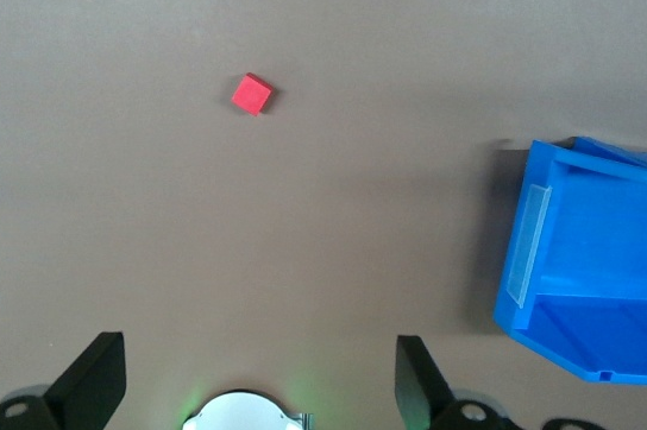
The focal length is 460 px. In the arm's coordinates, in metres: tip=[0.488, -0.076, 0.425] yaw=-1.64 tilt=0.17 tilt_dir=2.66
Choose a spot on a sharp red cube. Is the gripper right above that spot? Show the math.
Sharp red cube: pixel (253, 90)
Spot straight below the gripper: (304, 160)
Gap right in the picture ≈ -0.055 m
Gap up in the picture ≈ 0.084 m
Picture right, in the arm's axes = (cos(yaw), sin(yaw)) = (cos(-1.64), sin(-1.64)) = (-0.069, -0.998)
Picture up, in the arm's axes = (-sin(yaw), cos(yaw)) = (0.998, -0.069)
Move = gap right * picture right + gap up * picture up = -0.055 * (-0.069, -0.998) + 0.084 * (0.998, -0.069) = (0.088, 0.049) m
Goal = tip + move = (0.488, -0.076) + (0.088, 0.049) = (0.576, -0.027) m
Length of the move = sqrt(0.088^2 + 0.049^2) = 0.101 m
Lined up (within 0.02 m)? 0.101 >= 0.02, so no
